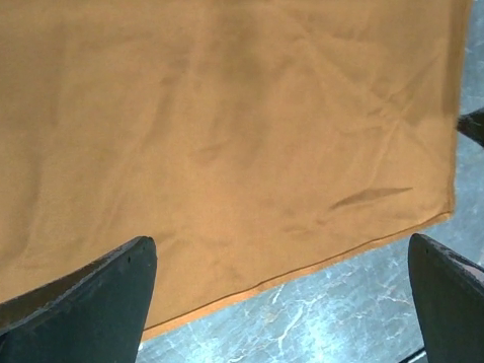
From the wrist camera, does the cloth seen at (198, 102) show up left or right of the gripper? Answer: left
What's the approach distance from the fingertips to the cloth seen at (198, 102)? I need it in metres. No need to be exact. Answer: 0.14
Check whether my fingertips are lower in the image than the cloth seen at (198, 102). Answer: yes
